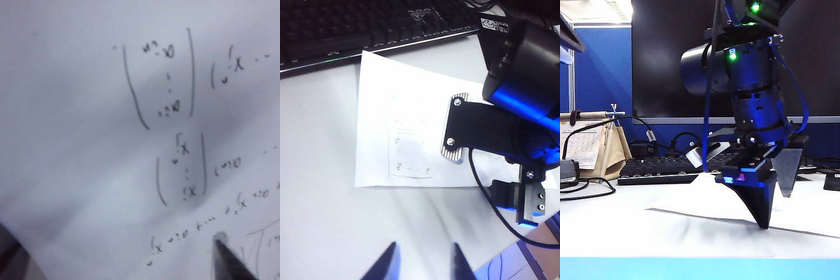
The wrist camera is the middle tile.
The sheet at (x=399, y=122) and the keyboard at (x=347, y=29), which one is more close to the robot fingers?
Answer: the sheet
